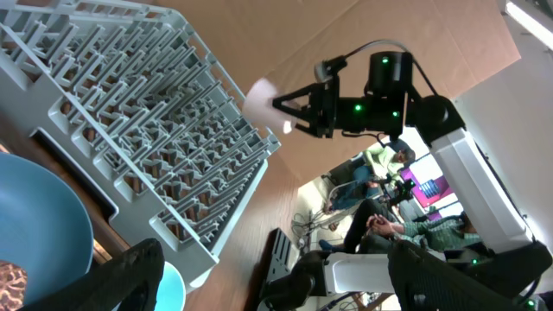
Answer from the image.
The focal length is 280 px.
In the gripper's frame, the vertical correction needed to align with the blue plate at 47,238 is 6.2 inches down.
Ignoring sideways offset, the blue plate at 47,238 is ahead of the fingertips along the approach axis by 7.0 inches.
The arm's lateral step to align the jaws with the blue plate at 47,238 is 10.6 inches to the left.
